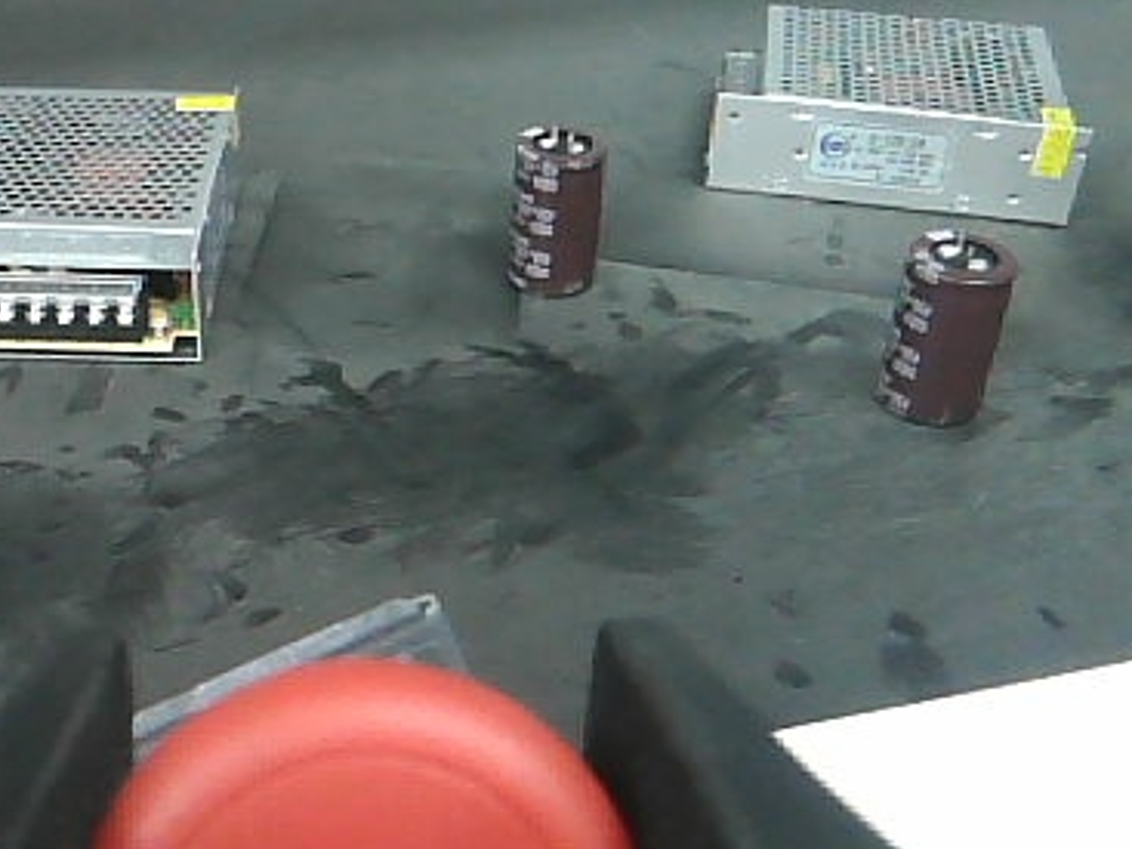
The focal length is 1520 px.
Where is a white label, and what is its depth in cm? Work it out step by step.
Pixel: (849, 152)
Opposite edges: (813, 149), (945, 165)
Apparent size = √((945 − 813)² + (165 − 149)²) = 133 px
True size ≈ 4.7 cm
Depth = focal length × true size / apparent size = 1520 × 4.7 / 133 = 53.7 cm
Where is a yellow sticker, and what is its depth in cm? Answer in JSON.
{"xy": [1056, 146], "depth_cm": 54.4}
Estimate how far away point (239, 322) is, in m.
0.504
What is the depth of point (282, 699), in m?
0.098
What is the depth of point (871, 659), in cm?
37.4
